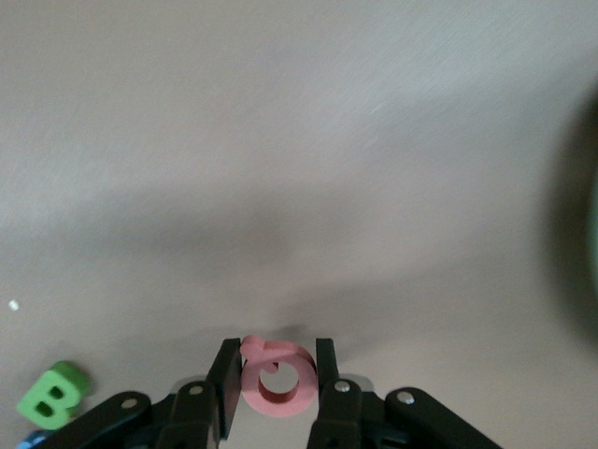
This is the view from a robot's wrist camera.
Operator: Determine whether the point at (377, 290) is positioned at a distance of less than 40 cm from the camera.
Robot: yes
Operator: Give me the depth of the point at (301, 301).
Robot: It's roughly 18.3 cm from the lens.
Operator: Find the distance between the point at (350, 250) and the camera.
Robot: The point at (350, 250) sits about 17.8 cm away.
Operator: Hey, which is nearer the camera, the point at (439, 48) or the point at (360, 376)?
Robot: The point at (439, 48) is closest.
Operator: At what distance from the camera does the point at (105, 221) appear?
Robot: Depth: 17.4 cm.
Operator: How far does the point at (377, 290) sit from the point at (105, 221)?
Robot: approx 13.8 cm
